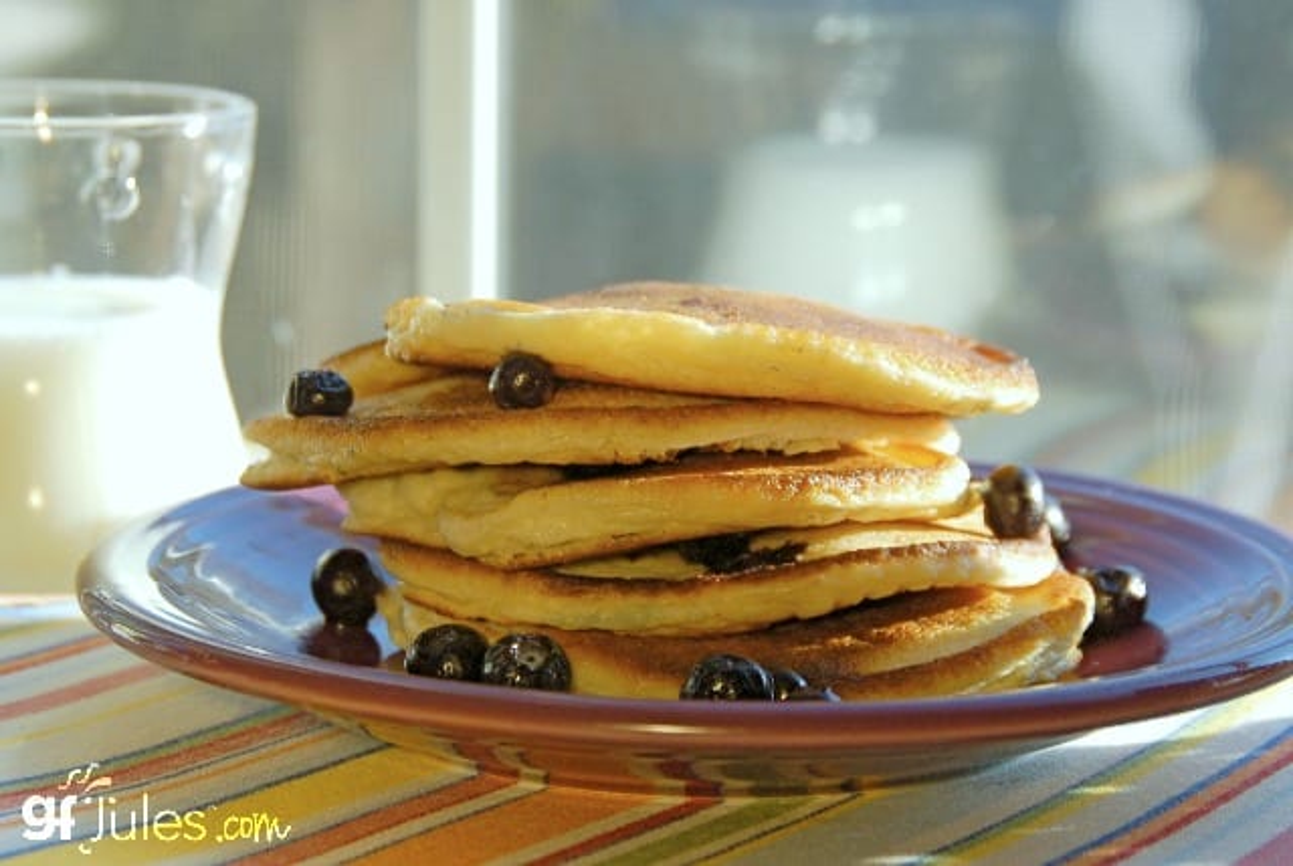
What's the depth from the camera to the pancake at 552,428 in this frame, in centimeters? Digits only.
46.5

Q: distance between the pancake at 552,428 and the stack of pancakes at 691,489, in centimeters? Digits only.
2.5

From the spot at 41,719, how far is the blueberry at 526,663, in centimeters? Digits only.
8.7

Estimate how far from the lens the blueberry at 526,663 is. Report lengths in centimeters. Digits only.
44.7

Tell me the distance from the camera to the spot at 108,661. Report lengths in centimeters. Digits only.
51.2

